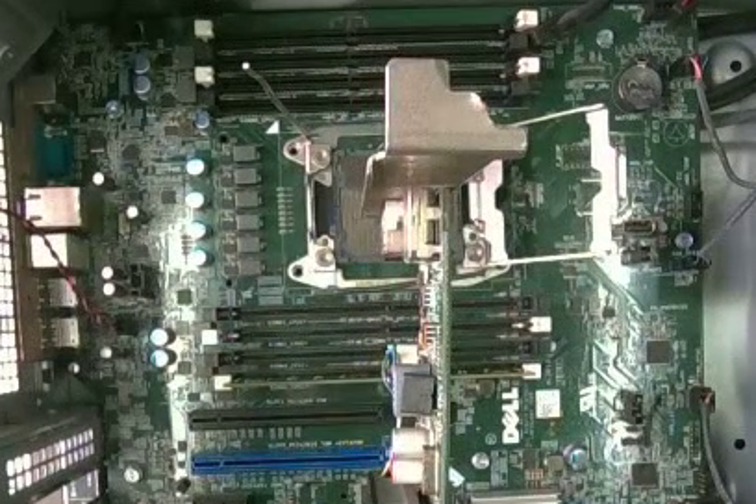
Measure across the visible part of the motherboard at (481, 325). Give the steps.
Physical size ≈ 28.9 cm
Opposite edges: (85, 332), (700, 322)
Size in pixels = √((700 − 85)² + (332 − 322)²) = 615 px
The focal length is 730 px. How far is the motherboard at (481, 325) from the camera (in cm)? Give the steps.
Distance from the camera = focal length × physical size ÷ size in pixels = 730 × 28.9 ÷ 615 = 34.3 cm
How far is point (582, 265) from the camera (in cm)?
34.1
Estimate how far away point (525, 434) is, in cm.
34.6
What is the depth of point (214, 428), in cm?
34.0
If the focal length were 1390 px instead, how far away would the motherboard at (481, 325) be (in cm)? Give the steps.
Distance from the camera = focal length × physical size ÷ size in pixels = 1390 × 28.9 ÷ 615 = 65.3 cm
